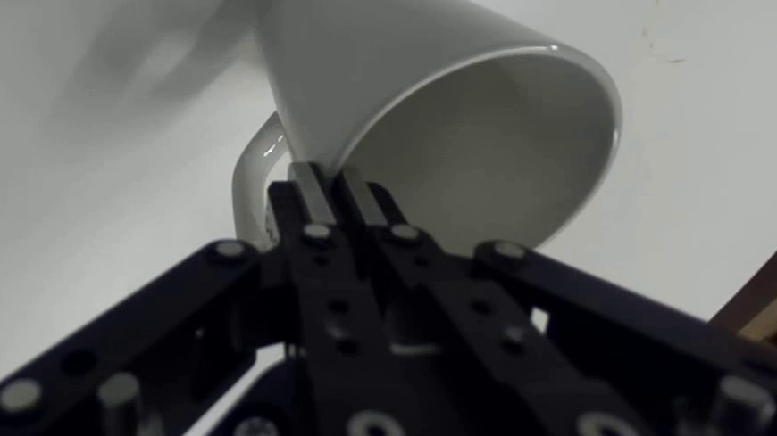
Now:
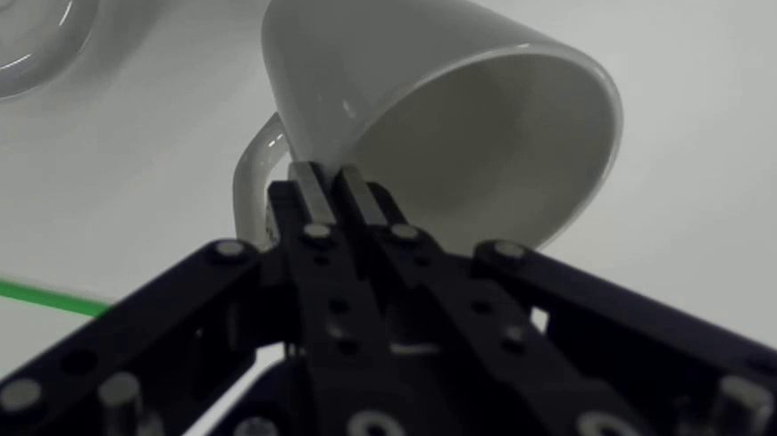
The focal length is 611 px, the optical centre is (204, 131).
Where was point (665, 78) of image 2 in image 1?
hidden
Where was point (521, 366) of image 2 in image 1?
on the gripper
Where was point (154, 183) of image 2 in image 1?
out of view
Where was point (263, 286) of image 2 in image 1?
on the gripper
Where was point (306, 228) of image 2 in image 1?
on the gripper
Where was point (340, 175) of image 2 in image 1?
on the gripper
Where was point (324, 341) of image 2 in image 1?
on the gripper
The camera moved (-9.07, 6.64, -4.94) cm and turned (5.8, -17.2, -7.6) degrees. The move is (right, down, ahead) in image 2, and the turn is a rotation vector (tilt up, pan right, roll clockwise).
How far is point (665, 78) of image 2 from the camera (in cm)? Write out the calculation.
Same point in image 1: hidden, so can't triangulate
Depth ≈ 31.0 cm
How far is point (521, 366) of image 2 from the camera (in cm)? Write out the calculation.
Same point in image 1: it moves with the camera, so can't triangulate
Depth ≈ 8.1 cm
